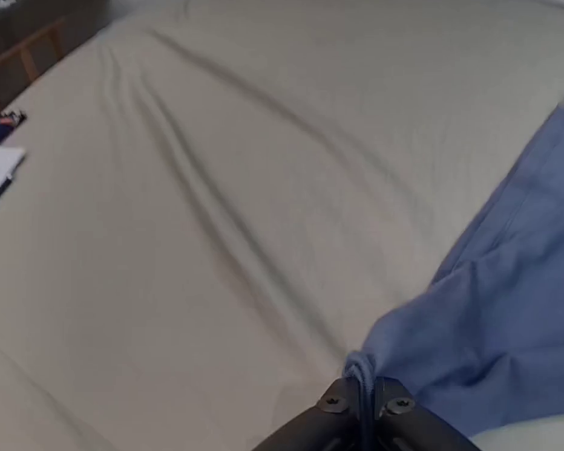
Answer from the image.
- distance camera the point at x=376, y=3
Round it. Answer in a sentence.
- It's 27 in away.
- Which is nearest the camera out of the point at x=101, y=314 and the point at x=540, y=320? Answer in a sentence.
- The point at x=540, y=320 is closer to the camera.
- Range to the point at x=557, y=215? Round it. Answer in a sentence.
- Its depth is about 8 in.
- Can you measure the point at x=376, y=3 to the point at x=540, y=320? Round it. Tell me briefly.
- ~31 in
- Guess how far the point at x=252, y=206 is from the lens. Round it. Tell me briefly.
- Depth: 10 in.
